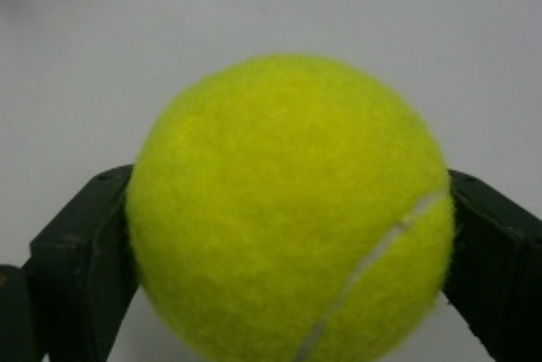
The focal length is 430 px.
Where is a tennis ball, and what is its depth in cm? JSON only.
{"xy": [290, 220], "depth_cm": 6.7}
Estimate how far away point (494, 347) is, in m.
0.075
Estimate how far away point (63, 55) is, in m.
0.190
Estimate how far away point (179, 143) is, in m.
0.075
